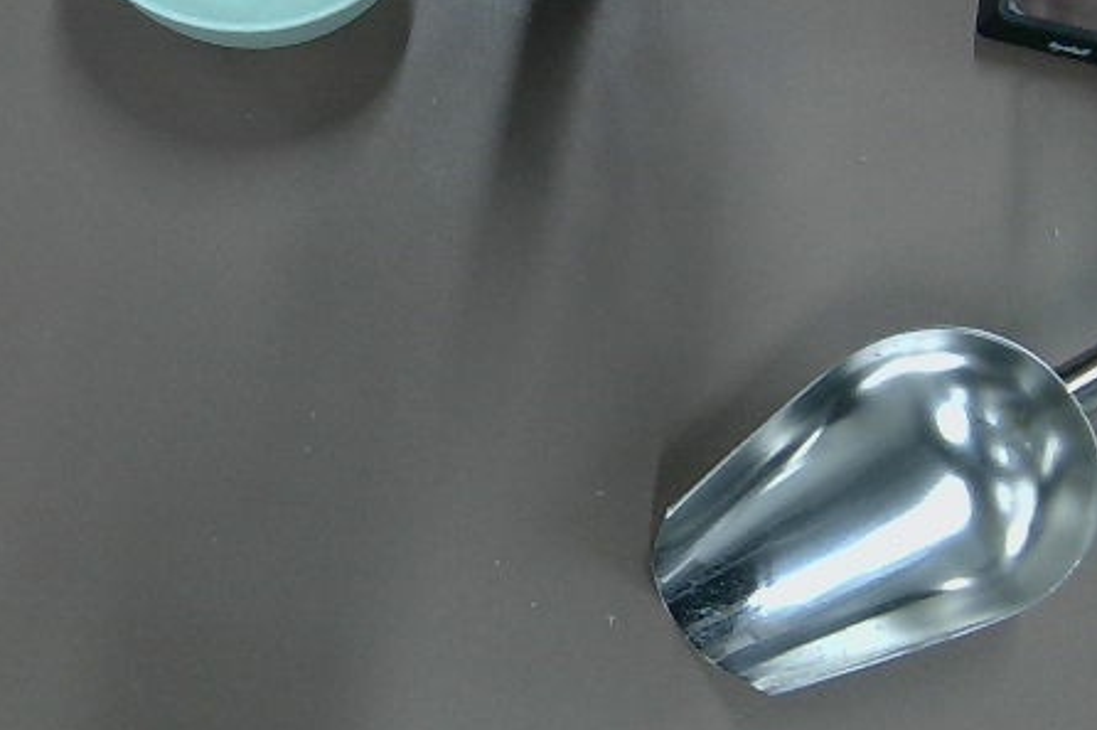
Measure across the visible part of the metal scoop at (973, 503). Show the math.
True size ≈ 9.6 cm
Opposite edges: (916, 332), (1010, 614)
Size in the image = √((1010 − 916)² + (614 − 332)²) = 297 px
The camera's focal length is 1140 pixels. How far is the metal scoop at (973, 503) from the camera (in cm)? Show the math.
Distance = focal length × true size ÷ size in the image = 1140 × 9.6 ÷ 297 = 36.8 cm
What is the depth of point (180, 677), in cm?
38.4
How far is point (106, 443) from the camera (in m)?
0.400
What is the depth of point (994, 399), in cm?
38.4
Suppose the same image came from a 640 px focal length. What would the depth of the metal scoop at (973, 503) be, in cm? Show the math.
Distance = focal length × true size ÷ size in the image = 640 × 9.6 ÷ 297 = 20.7 cm
